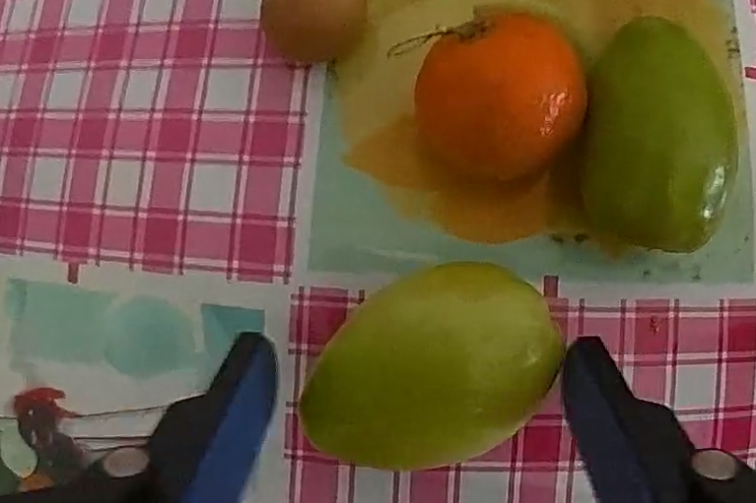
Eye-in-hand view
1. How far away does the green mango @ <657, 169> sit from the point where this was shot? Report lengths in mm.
113 mm
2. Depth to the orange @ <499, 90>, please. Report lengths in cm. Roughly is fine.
12 cm
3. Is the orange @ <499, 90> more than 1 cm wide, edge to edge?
yes
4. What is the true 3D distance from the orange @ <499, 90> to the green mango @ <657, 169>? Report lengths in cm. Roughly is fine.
4 cm
